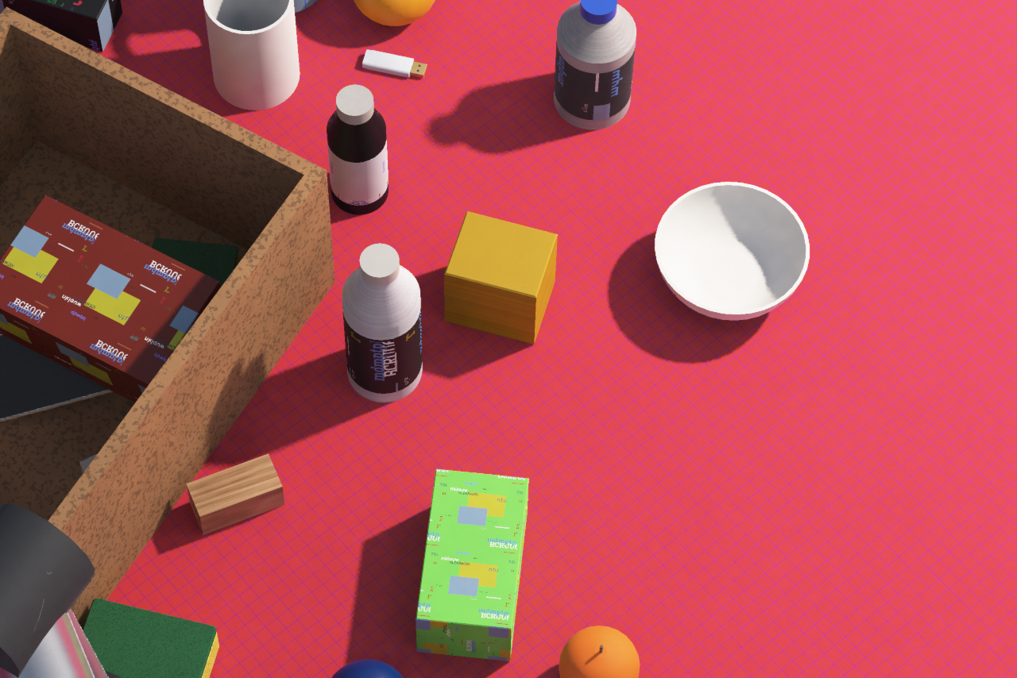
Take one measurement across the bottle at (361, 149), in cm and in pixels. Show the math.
True size ≈ 4.7 cm
Edge pixels: (328, 151), (386, 148)
Size in the image = √((386 − 328)² + (151 − 148)²) = 58 px
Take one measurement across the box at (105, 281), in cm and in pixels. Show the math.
True size ≈ 11.5 cm
Edge pixels: (62, 365), (129, 236)
Size in the image = √((129 − 62)² + (365 − 236)²) = 145 px
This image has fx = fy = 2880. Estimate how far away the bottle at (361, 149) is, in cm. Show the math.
Depth = focal length × true size / size in the image = 2880 × 4.7 / 58 = 233.4 cm
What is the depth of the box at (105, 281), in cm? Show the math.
Depth = focal length × true size / size in the image = 2880 × 11.5 / 145 = 228.4 cm
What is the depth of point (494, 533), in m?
2.189
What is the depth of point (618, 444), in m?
2.298
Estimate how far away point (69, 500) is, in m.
2.078
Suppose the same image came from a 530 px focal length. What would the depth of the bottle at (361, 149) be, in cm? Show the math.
Depth = focal length × true size / size in the image = 530 × 4.7 / 58 = 42.9 cm
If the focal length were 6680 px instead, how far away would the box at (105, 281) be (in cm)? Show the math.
Depth = focal length × true size / size in the image = 6680 × 11.5 / 145 = 529.8 cm
